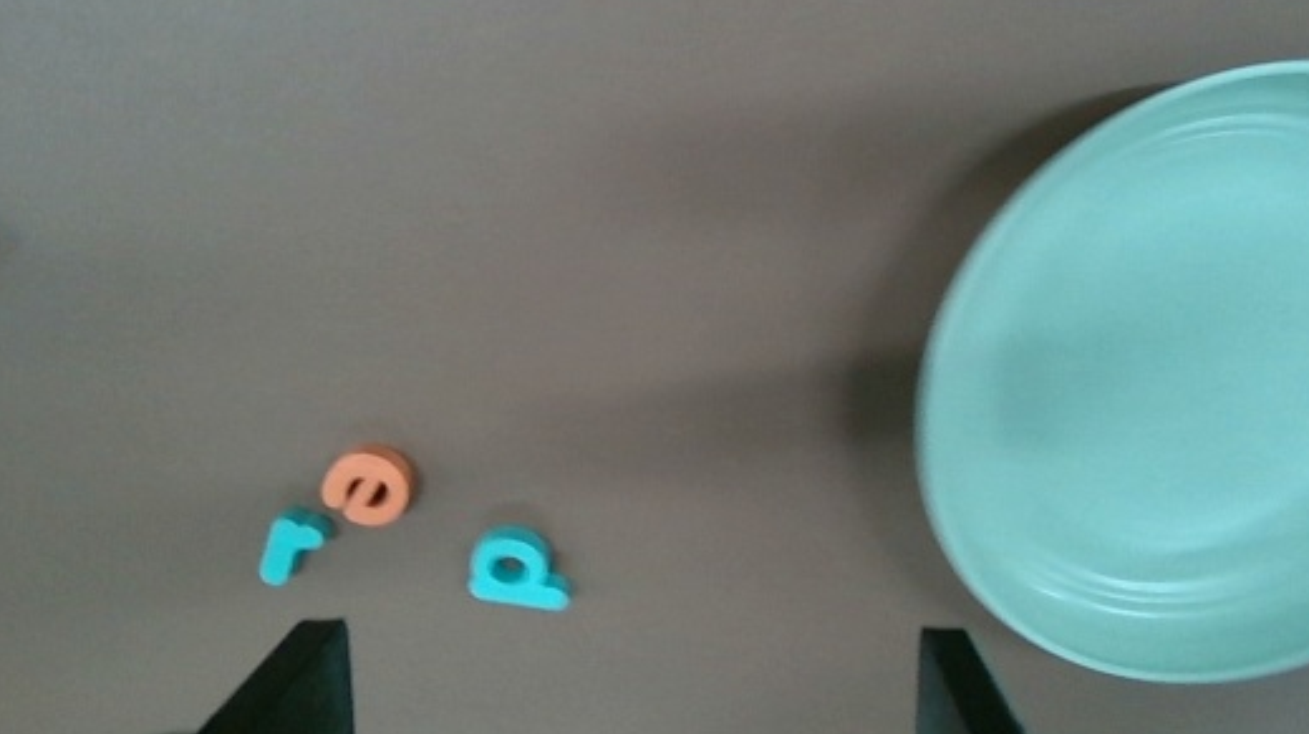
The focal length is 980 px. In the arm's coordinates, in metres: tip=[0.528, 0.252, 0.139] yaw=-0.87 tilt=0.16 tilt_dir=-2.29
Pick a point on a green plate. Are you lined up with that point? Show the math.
Green plate: pixel (1214, 384)
Spot straight below the gripper: (656, 361)
Gap right in the image ≈ 0.177 m
Gap up in the image ≈ -0.011 m
Image right, in the arm's axes = (cos(yaw), sin(yaw)) = (cos(-0.87), sin(-0.87)) = (0.645, -0.764)
Image up, in the arm's axes = (-sin(yaw), cos(yaw)) = (0.764, 0.645)
Move = gap right * image right + gap up * image up = 0.177 * (0.645, -0.764) + (-0.011) * (0.764, 0.645) = (0.106, -0.142) m
Goal = tip + move = (0.528, 0.252) + (0.106, -0.142) = (0.634, 0.110) m
Length of the move = sqrt(0.106^2 + (-0.142)^2) = 0.177 m
Lined up (within 0.02 m)? 0.177 >= 0.02, so no
